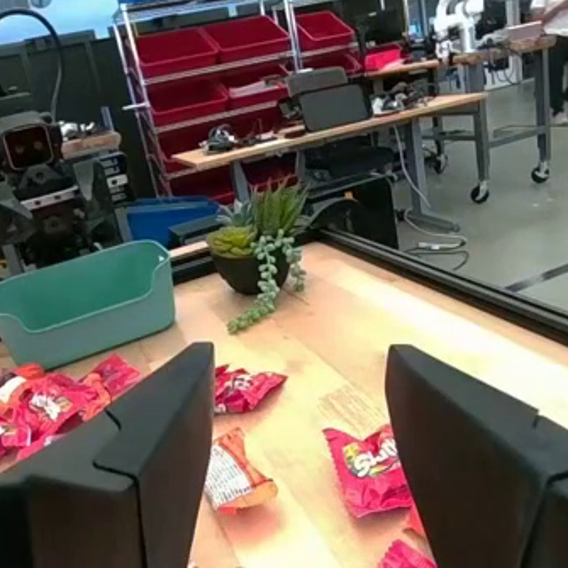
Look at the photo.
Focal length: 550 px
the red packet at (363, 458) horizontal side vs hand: right
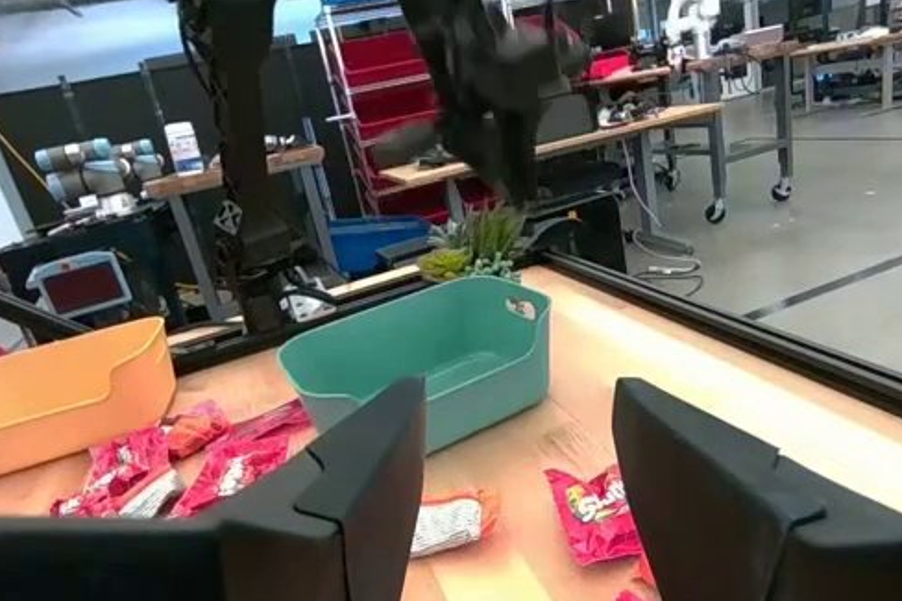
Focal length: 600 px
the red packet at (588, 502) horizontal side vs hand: right
